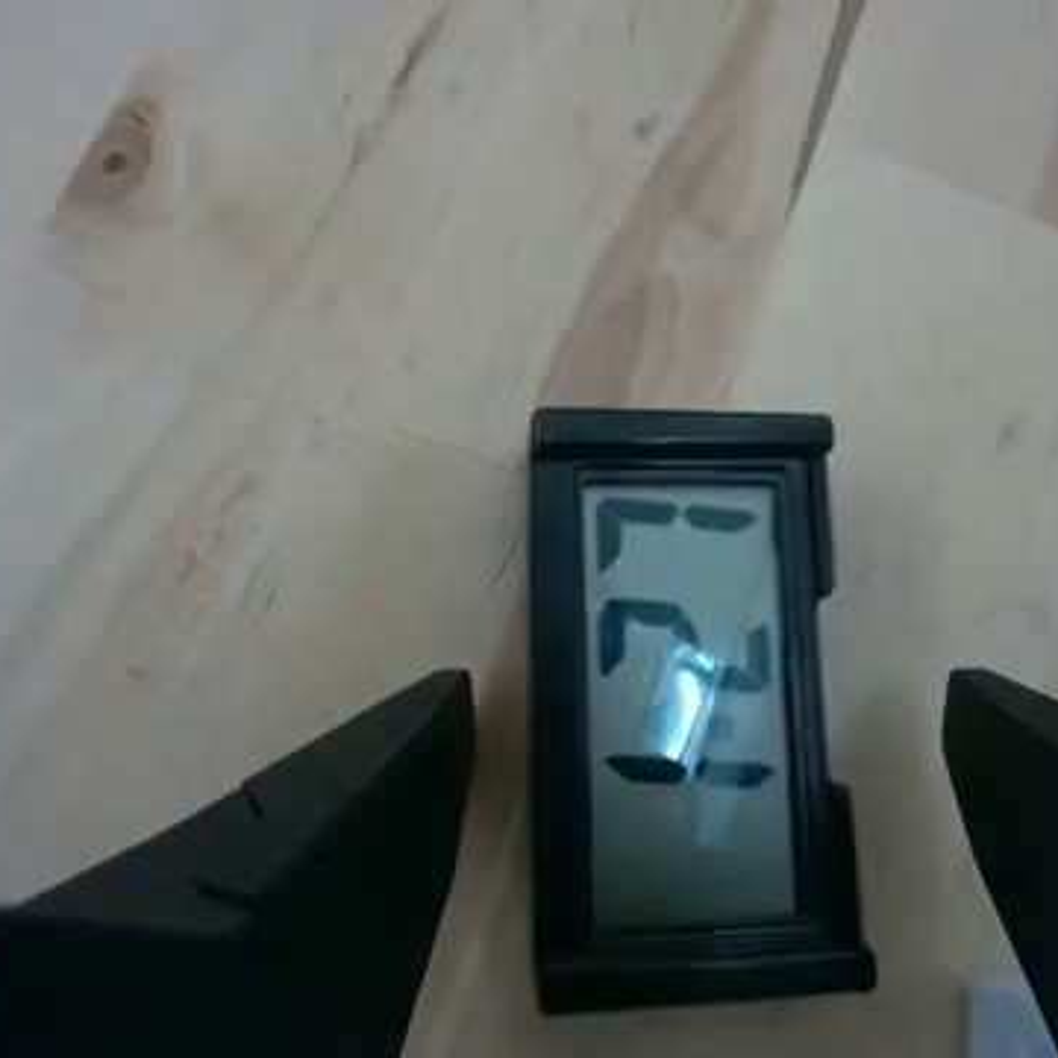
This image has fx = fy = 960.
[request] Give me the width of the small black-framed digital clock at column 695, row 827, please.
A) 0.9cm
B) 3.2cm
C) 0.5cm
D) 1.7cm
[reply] B)
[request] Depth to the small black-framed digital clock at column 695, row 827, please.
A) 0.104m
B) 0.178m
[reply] A)
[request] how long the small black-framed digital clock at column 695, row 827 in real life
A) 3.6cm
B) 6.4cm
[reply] B)
